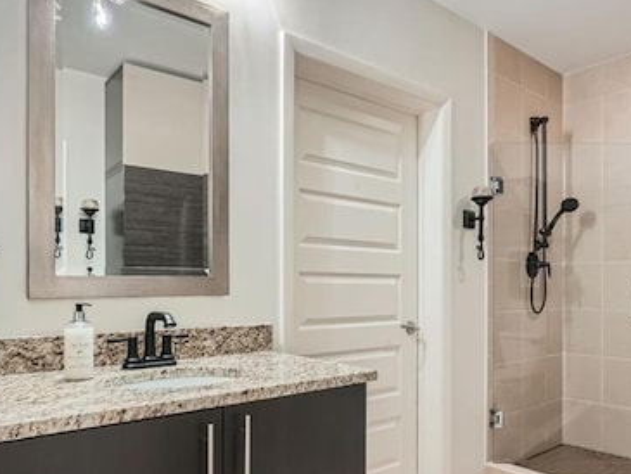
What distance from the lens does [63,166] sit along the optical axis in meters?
1.61

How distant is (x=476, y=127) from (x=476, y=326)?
112cm

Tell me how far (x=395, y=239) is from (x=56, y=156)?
1.65 meters

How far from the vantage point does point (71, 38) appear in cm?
167

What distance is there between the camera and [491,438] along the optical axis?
2852 millimetres

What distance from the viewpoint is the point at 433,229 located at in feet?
8.93

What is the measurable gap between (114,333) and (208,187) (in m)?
0.60

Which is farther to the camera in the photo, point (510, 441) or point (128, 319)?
point (510, 441)

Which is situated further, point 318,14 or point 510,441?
point 510,441

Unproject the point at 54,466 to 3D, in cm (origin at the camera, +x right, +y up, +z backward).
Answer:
(-52, -46, -101)

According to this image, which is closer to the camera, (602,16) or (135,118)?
(135,118)

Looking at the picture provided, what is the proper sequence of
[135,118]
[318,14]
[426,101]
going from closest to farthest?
[135,118], [318,14], [426,101]

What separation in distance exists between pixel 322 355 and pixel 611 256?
2002 millimetres

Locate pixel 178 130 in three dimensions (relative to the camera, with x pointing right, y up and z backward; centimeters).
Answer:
(-48, 37, -188)

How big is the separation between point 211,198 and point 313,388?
2.75 feet

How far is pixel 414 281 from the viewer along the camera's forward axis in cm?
276

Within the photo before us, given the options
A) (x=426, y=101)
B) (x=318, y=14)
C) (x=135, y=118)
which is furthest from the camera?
(x=426, y=101)

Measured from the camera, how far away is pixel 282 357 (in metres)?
1.82

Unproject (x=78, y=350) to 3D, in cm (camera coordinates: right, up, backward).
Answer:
(-64, -31, -140)

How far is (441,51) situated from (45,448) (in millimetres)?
2550

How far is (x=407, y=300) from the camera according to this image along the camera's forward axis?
8.94 ft

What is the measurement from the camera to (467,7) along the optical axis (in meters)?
2.82

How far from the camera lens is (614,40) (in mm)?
3124
